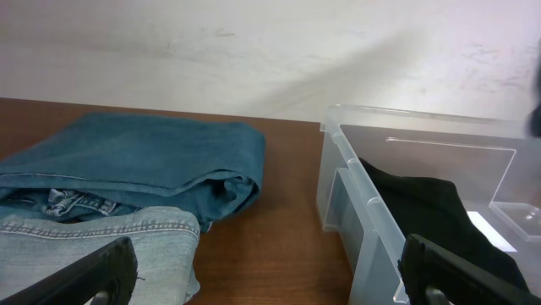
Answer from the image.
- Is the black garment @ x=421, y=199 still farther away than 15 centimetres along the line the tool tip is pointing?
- Yes
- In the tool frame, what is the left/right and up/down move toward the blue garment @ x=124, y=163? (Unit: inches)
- 6.9 inches left, 3.3 inches down
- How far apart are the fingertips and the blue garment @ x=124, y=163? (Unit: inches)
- Around 11.5 inches
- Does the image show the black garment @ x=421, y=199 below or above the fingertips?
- Above
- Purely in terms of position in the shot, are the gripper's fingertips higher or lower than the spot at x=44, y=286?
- Higher
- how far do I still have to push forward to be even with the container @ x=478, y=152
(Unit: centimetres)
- Around 27.0 centimetres
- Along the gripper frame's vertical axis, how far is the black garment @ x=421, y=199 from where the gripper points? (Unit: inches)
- 5.2 inches down
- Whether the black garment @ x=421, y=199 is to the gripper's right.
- Yes
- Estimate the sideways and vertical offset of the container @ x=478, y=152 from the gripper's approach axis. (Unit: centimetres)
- 28.7 centimetres right, 9.3 centimetres down
